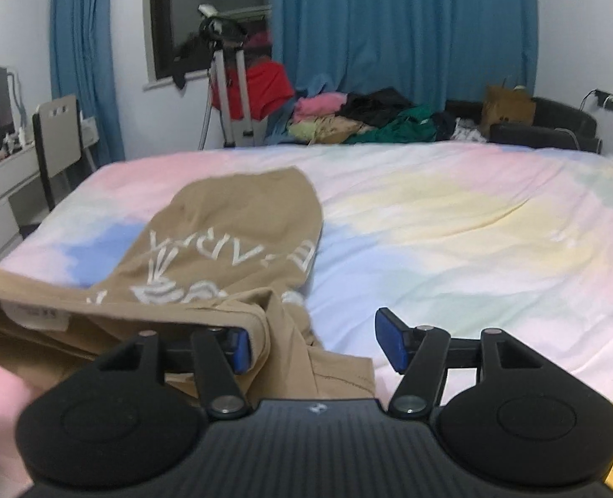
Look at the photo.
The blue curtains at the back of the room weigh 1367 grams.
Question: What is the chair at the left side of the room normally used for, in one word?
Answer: Sitting.

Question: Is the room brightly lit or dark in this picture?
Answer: The room is brightly lit, and things are easy to see.

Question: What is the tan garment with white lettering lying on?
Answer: The tan garment is lying on the bed with the pastel-coloured cover.

Question: Quick one: depth of point <318, 175>? In feet, please. Roughly is fine. Reply in plain English.
Answer: In this image, the depth of point <318, 175> is roughly 2 ft.

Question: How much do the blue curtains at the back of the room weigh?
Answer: The blue curtains weigh 1367 grams.

